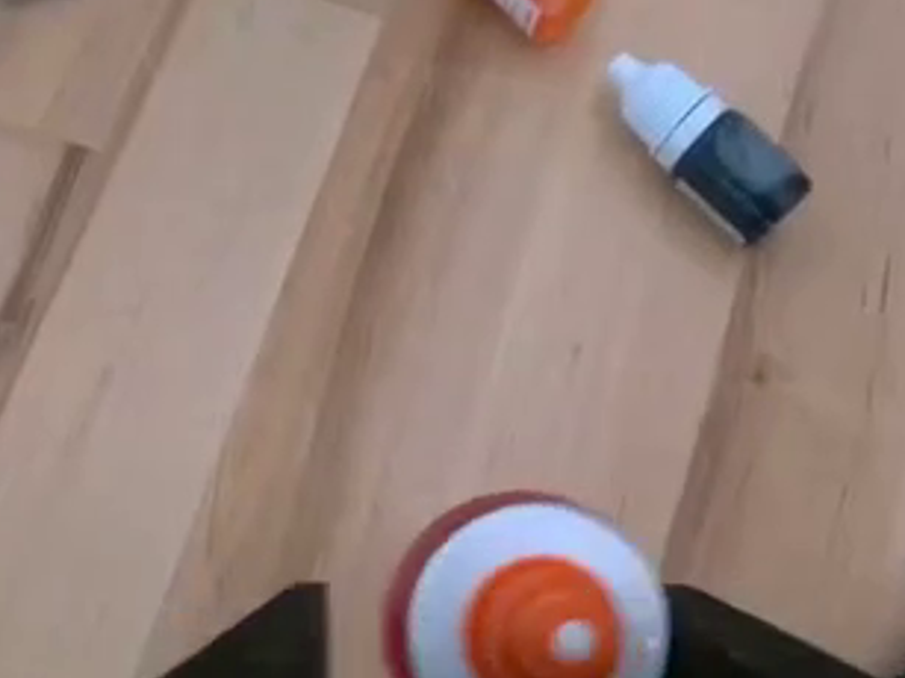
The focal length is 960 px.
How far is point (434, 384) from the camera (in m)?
0.20
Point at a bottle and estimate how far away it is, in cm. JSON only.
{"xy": [717, 154], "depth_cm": 19.3}
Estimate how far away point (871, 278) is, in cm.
21.0
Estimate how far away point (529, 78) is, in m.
0.21
